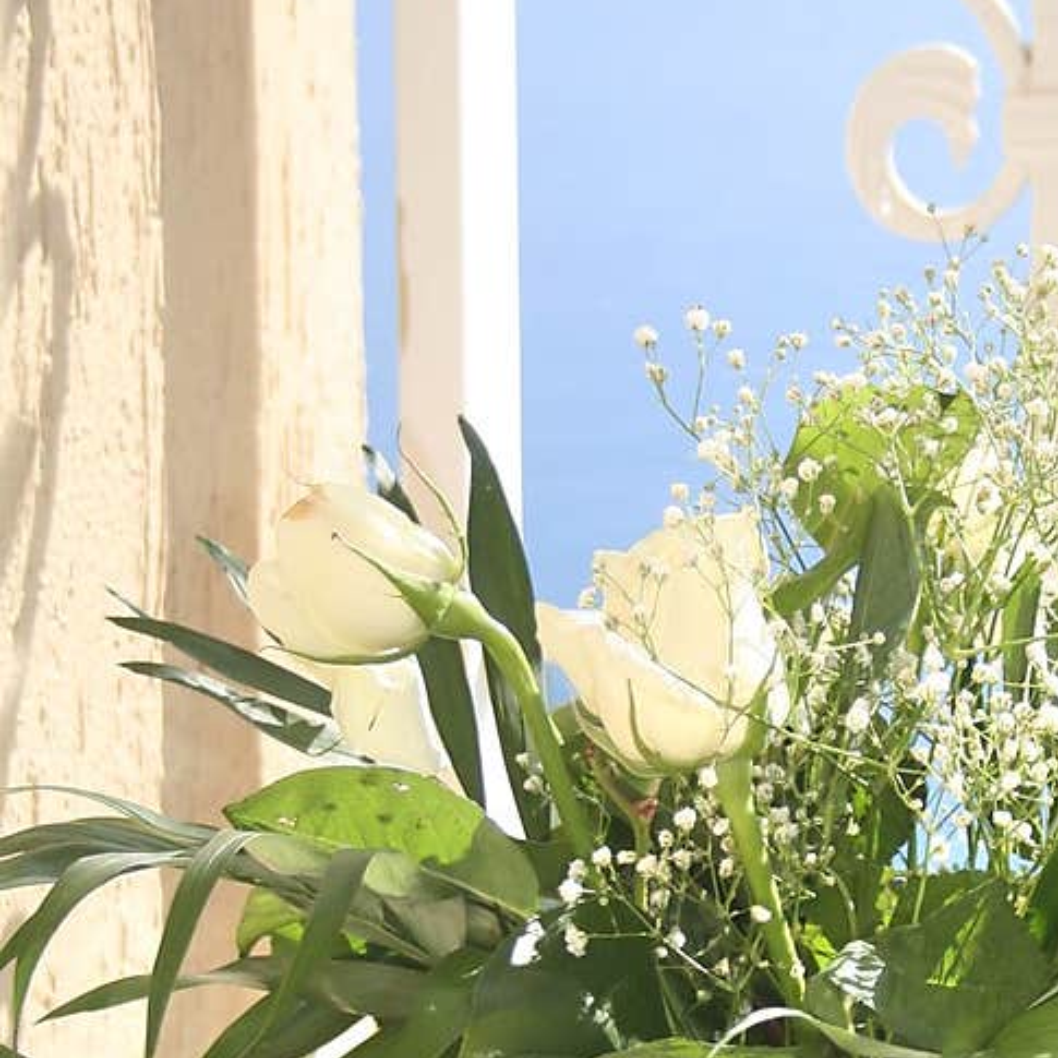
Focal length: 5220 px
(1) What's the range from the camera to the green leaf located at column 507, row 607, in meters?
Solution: about 1.23 m
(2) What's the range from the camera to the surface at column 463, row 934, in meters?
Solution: about 1.18 m
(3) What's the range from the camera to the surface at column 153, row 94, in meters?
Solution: about 1.60 m
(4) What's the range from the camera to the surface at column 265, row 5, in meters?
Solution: about 1.69 m
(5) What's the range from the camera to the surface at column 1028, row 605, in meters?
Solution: about 1.22 m
